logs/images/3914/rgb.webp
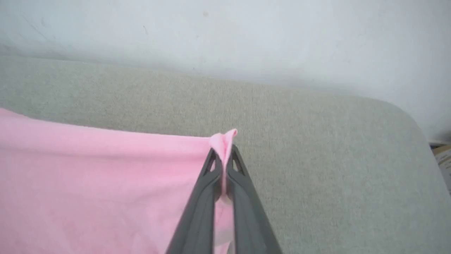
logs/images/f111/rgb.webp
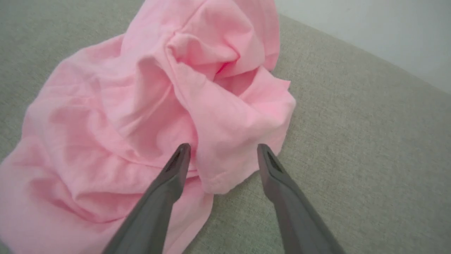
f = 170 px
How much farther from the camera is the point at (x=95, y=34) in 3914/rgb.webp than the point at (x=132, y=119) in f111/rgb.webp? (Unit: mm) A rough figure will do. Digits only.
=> 266
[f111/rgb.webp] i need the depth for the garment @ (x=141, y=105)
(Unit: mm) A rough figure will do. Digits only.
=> 93
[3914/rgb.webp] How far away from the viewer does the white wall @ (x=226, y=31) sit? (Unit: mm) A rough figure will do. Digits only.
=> 336
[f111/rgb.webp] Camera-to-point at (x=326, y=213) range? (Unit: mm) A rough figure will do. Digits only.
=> 139
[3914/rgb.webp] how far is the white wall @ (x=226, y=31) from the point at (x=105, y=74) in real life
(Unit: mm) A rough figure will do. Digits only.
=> 234
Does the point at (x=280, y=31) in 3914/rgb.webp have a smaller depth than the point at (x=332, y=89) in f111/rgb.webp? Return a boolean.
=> False
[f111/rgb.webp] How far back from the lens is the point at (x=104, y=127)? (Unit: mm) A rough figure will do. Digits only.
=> 115
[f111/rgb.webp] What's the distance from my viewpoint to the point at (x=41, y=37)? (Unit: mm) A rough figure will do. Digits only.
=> 191
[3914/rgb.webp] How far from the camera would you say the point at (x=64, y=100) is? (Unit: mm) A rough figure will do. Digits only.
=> 258
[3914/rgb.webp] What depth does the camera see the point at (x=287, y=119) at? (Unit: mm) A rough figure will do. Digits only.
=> 280
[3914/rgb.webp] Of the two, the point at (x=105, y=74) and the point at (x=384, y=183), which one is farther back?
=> point at (x=105, y=74)
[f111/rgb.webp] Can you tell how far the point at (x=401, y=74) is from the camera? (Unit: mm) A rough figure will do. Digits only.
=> 254
